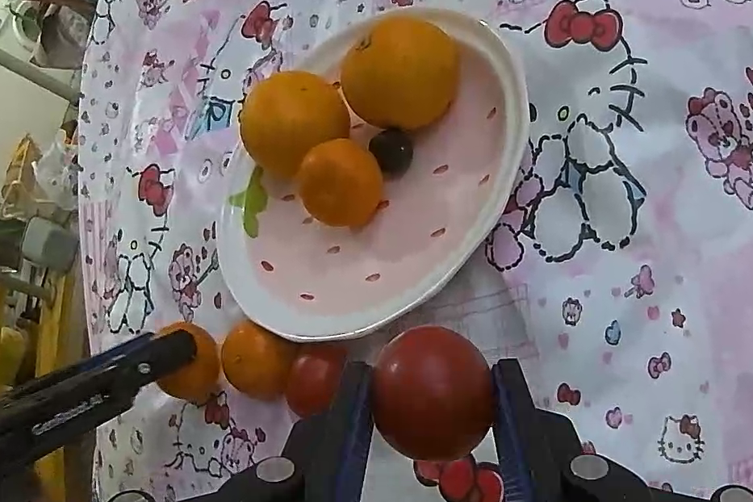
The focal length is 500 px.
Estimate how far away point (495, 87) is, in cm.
23.3
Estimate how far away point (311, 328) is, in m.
0.225
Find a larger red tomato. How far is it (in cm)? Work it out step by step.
Pixel: (433, 392)
Endpoints: (372, 395), (494, 392)
Span in pixels = √((494 − 372)² + (395 − 392)²) = 122 px
True span ≈ 2.7 cm
Distance = focal length × true span / span in pixels = 500 × 2.7 / 122 = 11.1 cm
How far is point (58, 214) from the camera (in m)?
1.638
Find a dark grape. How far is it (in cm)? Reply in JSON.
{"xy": [390, 150], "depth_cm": 25.2}
